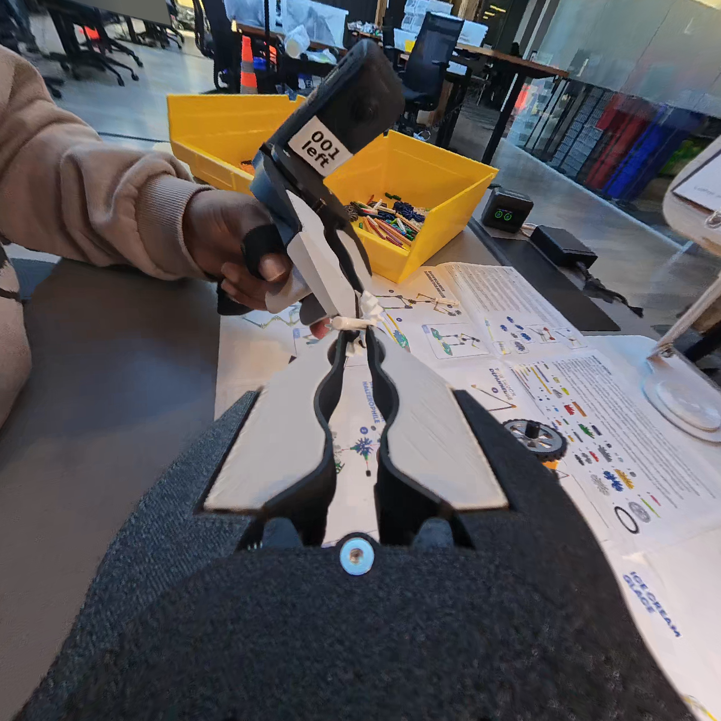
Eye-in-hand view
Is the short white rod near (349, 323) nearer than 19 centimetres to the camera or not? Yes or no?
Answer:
yes
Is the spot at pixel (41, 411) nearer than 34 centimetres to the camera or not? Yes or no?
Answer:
yes
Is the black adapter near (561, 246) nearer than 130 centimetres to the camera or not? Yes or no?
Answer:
yes
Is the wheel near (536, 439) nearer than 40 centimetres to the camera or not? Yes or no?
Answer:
yes
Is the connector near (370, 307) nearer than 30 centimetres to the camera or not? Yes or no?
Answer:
yes
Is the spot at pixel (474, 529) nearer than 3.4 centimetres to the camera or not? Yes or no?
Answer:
no
